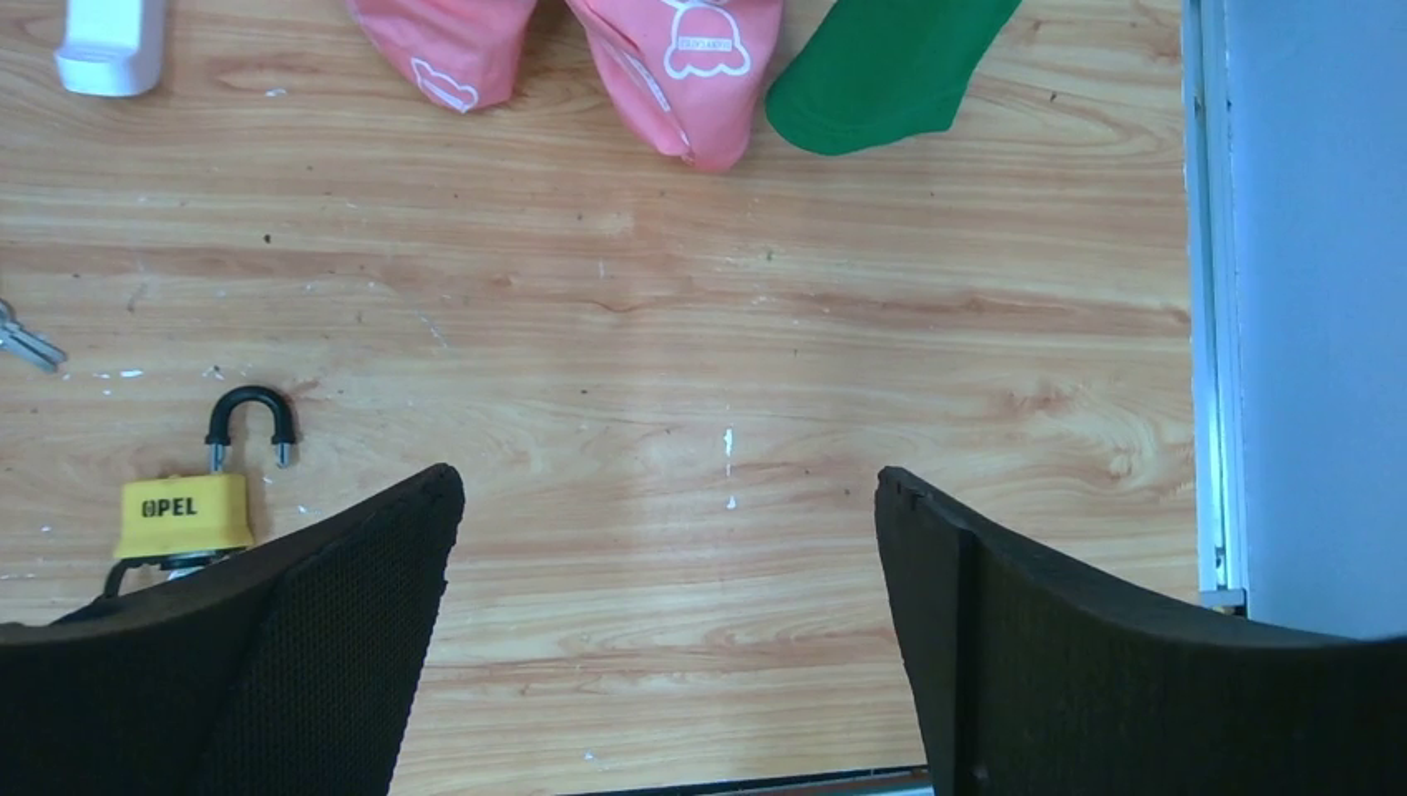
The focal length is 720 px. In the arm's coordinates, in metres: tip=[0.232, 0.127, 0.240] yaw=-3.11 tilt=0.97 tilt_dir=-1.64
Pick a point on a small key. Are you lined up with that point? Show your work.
Small key: pixel (42, 355)
Going straight down, the gripper lands at: (623, 471)
Offset right in the picture ≈ -0.269 m
Offset up in the picture ≈ 0.053 m
Picture right, in the arm's axes = (cos(yaw), sin(yaw)) = (cos(-3.11), sin(-3.11)) = (-1.000, -0.032)
Picture up, in the arm's axes = (-sin(yaw), cos(yaw)) = (0.032, -1.000)
Move = offset right × picture right + offset up × picture up = -0.269 × (-1.000, -0.032) + 0.053 × (0.032, -1.000) = (0.271, -0.044) m
Target = tip + move = (0.232, 0.127) + (0.271, -0.044) = (0.503, 0.083) m
Distance to move = √(0.271² + (-0.044)²) = 0.275 m
Lined up (within 0.02 m)? 0.275 ≥ 0.02, so no
